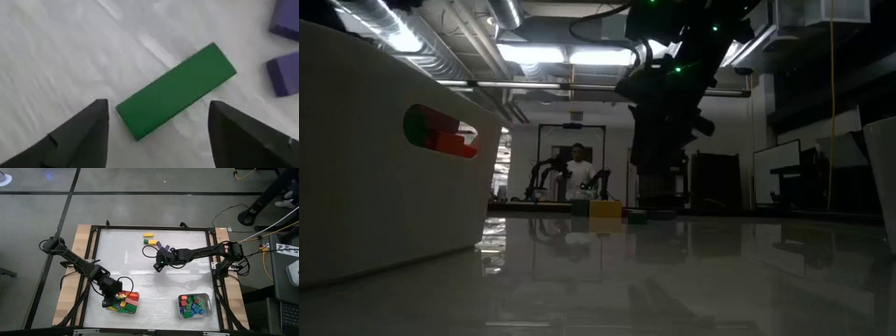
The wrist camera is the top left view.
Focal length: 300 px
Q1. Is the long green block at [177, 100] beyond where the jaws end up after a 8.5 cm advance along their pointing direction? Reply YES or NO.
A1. NO

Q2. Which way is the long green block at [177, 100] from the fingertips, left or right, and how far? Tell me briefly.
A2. Probably 1.8 cm right.

